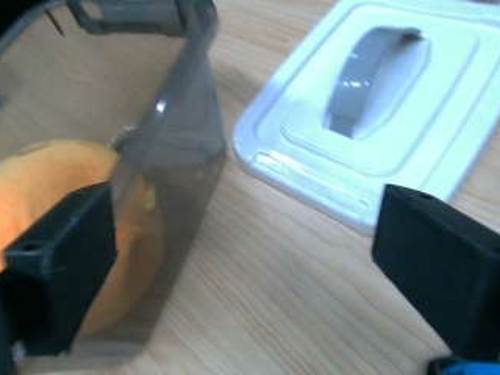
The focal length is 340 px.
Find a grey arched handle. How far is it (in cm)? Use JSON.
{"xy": [377, 44], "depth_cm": 25.2}
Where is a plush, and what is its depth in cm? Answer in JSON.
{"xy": [60, 166], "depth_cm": 20.6}
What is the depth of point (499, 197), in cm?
22.2
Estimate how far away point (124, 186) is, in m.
0.147
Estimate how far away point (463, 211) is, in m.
0.223
